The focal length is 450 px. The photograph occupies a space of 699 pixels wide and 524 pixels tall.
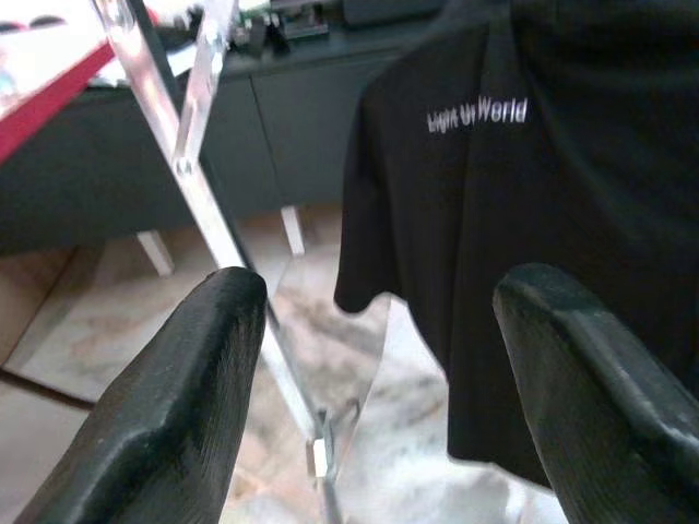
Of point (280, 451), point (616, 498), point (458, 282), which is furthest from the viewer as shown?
point (280, 451)

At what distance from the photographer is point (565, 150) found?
0.968 feet

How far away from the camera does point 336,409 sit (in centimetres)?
91.8

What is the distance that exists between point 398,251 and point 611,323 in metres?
0.418

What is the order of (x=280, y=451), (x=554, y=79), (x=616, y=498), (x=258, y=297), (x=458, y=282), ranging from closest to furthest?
(x=616, y=498) < (x=258, y=297) < (x=554, y=79) < (x=458, y=282) < (x=280, y=451)

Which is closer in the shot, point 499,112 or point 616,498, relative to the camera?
point 616,498

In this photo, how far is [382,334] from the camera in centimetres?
104.3

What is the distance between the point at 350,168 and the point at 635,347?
1.354 ft

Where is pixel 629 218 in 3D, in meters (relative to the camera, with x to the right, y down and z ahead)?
(0.183, -0.027, 0.289)

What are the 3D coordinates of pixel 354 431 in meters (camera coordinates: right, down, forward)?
(0.004, 0.344, 0.878)

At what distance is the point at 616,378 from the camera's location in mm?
61

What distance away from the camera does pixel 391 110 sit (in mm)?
392

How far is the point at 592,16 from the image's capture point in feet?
0.799

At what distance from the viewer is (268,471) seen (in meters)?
0.842

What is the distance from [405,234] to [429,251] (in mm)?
33

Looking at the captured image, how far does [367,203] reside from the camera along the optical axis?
1.537 feet

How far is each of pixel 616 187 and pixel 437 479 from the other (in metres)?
0.673

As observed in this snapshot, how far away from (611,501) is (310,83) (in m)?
0.923

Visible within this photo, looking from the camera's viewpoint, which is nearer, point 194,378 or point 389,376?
point 194,378

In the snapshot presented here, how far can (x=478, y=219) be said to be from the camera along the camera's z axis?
1.205 ft

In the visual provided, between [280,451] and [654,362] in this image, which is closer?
[654,362]

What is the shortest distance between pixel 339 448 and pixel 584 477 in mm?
862

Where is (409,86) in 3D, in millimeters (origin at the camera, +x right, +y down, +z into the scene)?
(47, -143, 367)
